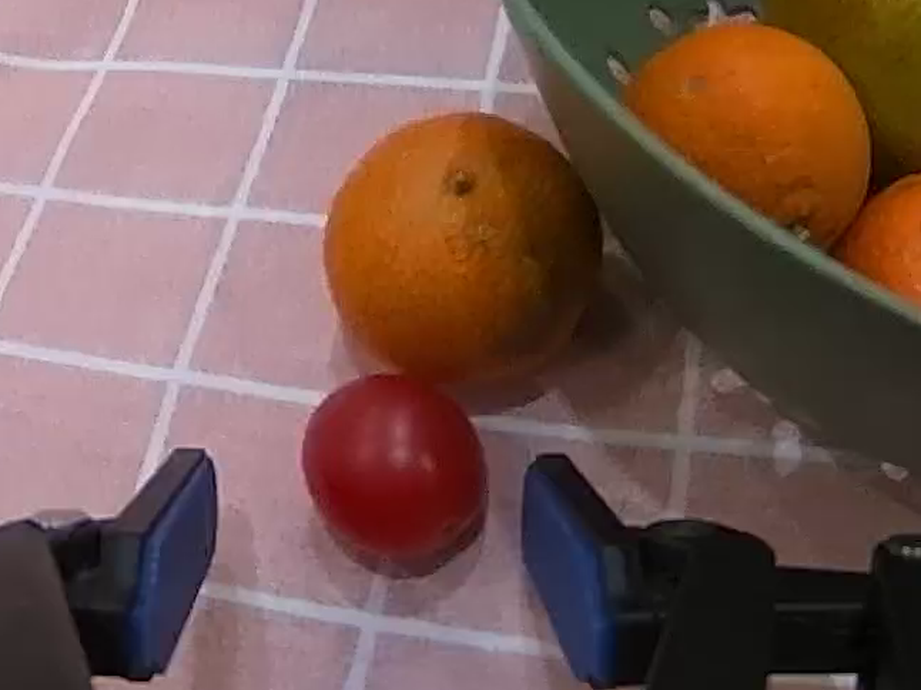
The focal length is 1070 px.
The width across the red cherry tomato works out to 2.7 centimetres.
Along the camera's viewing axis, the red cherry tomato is 16.2 centimetres out.
